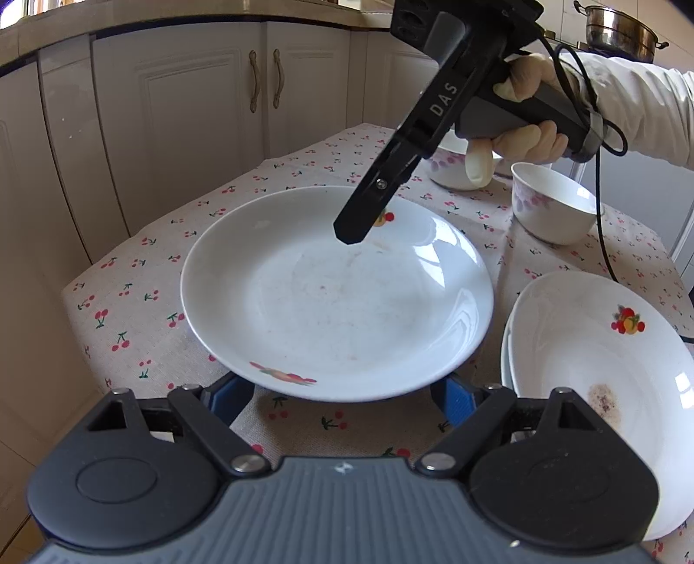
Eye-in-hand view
**Point 217,181 is how far from point 322,195, in m? Format: JSON**
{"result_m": 0.485}

**What's the z-distance of point 330,298 from the camera, in m? Format: JSON**
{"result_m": 0.196}

**Is the separation between point 322,195 and the camera under 0.1 meters? Format: JSON**
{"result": false}

**point 511,471 vs point 584,119, which is further away
Format: JSON**
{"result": "point 584,119"}

**What's the range from the camera to point 280,20, in m? Format: JSON**
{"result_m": 0.512}

**Where along the depth axis is point 457,290, counting from the camera, in m? Format: JSON**
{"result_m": 0.178}

**How far away does point 217,181 sit from the point where this was shot, in m? Format: JSON**
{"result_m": 0.613}

**Calculate the distance from point 511,471 to point 457,290. Report lengths in m. Format: JSON**
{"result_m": 0.135}

